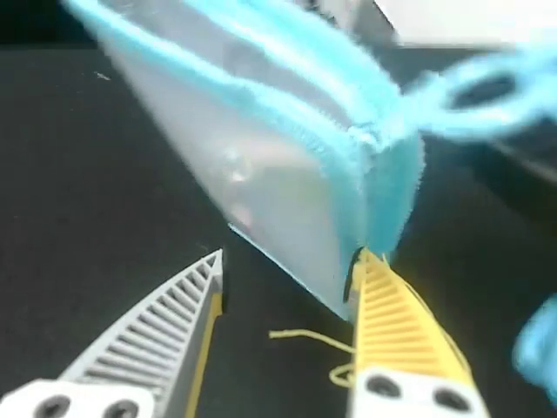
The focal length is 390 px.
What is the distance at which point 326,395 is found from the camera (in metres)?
0.287

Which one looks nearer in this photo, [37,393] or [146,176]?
[37,393]

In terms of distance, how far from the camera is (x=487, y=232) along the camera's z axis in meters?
0.412

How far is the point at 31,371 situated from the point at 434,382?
1.012 ft

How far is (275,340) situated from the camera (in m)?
0.314

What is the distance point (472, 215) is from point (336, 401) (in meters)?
0.257

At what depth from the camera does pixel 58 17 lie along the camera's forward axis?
0.563 meters

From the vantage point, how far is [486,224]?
42.0cm

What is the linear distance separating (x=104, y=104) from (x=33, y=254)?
0.234 m

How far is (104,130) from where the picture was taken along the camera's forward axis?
1.534 ft

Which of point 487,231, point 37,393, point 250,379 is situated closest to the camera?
point 37,393

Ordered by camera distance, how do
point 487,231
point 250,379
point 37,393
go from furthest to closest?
point 487,231
point 250,379
point 37,393

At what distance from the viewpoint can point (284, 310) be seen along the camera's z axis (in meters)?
0.331

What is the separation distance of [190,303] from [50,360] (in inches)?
9.88

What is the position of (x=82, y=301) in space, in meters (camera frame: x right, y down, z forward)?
(-0.162, 0.076, 0.325)

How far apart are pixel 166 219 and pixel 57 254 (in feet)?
0.323

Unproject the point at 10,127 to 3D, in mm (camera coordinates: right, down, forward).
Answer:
(-309, -94, 454)

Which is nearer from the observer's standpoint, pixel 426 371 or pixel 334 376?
pixel 426 371

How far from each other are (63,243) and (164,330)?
0.309 meters

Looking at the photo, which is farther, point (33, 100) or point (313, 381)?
point (33, 100)

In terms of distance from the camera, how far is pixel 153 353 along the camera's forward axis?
9.1cm

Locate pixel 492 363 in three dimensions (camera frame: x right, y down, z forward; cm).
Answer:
(17.0, 12.3, 31.4)

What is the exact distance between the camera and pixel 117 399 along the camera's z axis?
0.238ft
